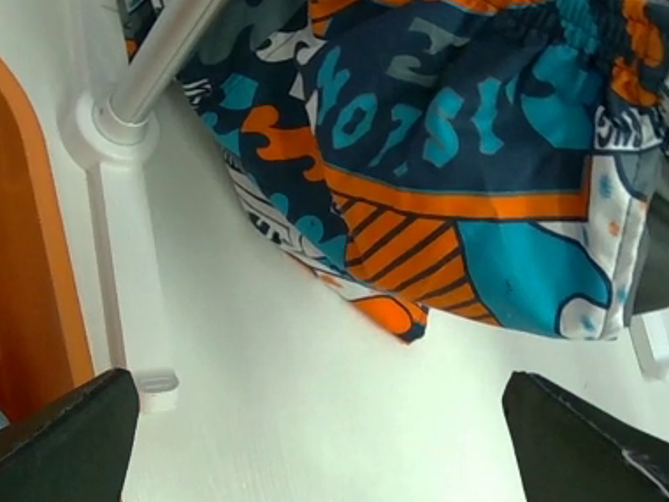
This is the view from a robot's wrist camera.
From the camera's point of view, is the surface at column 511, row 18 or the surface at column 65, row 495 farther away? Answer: the surface at column 511, row 18
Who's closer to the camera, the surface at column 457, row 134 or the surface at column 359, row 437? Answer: the surface at column 457, row 134
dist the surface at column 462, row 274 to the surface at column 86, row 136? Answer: 26.6 centimeters
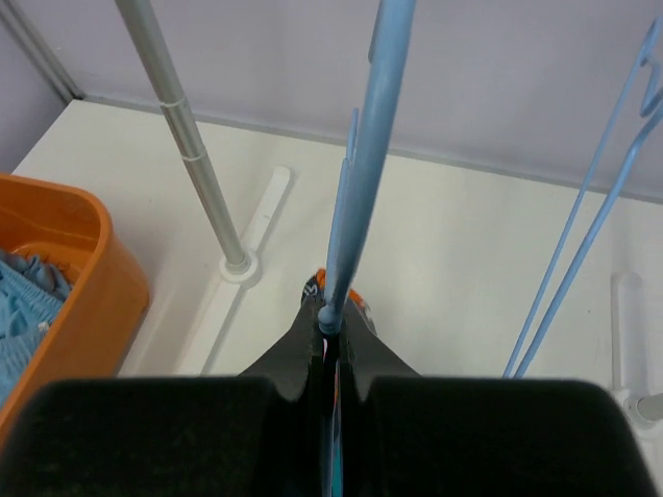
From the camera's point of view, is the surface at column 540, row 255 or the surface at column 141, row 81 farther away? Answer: the surface at column 141, row 81
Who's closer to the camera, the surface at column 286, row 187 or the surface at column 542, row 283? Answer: the surface at column 542, row 283
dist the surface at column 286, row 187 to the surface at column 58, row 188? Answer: 30.3 centimeters
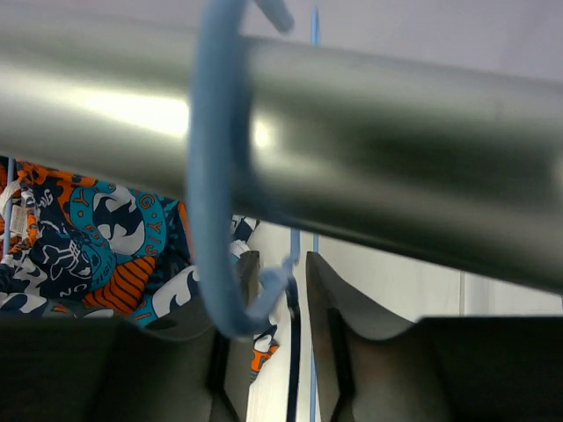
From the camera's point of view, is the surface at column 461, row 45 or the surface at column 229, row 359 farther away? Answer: the surface at column 461, row 45
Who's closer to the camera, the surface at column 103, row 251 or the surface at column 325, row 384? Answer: the surface at column 325, row 384
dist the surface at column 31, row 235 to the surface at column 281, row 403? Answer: 36.4 centimeters
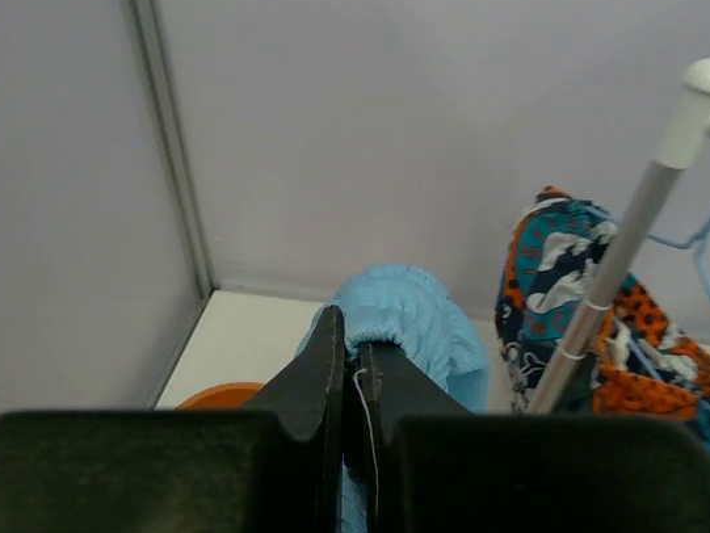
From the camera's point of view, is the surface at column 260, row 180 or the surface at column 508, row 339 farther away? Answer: the surface at column 260, row 180
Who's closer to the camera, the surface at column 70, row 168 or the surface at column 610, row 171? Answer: the surface at column 70, row 168
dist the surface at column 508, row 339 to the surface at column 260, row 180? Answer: 40.7 centimeters
